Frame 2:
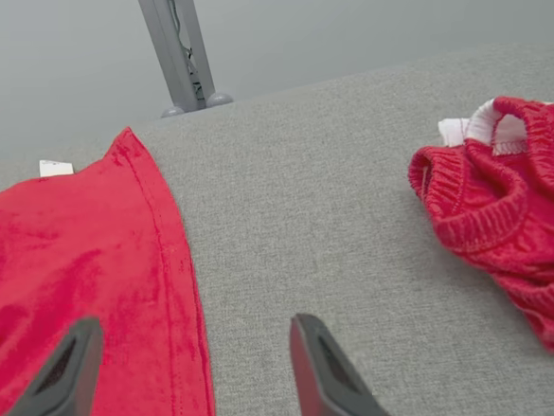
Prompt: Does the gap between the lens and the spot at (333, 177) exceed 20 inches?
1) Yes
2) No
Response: 2) No

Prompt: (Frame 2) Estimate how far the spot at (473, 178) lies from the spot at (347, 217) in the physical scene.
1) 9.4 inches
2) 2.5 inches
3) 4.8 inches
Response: 2) 2.5 inches

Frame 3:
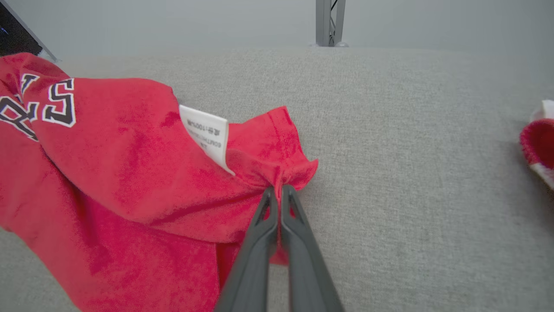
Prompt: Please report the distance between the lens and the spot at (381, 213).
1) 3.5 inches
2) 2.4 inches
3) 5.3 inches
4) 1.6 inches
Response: 3) 5.3 inches

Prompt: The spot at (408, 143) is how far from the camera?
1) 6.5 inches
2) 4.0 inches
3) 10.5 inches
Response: 1) 6.5 inches

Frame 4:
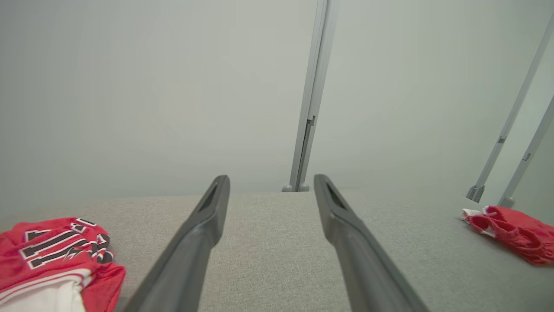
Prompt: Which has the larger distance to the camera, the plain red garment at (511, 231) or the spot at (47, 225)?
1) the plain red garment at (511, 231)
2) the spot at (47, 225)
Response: 1) the plain red garment at (511, 231)

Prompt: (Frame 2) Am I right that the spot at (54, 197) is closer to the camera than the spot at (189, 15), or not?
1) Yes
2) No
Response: 1) Yes

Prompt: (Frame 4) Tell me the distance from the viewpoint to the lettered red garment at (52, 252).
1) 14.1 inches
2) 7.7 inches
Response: 2) 7.7 inches

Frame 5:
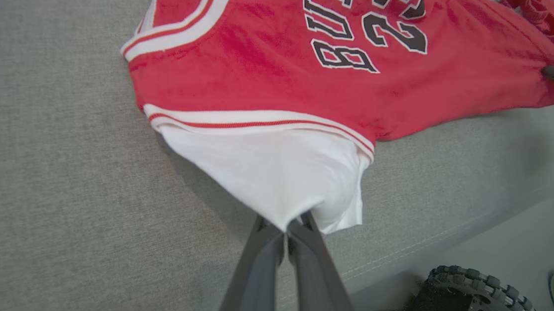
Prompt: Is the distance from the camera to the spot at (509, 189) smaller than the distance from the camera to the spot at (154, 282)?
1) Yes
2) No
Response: 2) No

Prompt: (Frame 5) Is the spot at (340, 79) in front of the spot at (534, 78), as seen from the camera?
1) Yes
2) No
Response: 1) Yes

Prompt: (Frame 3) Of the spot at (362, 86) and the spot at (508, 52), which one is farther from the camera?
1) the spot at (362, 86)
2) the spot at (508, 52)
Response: 2) the spot at (508, 52)

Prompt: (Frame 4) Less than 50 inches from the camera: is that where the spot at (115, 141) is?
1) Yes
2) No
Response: 1) Yes

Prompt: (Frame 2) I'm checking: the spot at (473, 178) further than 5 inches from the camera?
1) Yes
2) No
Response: 1) Yes

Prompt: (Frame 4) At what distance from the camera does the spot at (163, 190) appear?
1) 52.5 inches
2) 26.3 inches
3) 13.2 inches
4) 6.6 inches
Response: 2) 26.3 inches

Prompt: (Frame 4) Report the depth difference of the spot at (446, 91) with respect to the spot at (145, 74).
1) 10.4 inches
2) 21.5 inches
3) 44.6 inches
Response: 1) 10.4 inches

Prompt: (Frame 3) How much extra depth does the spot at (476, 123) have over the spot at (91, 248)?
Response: 1.4 inches

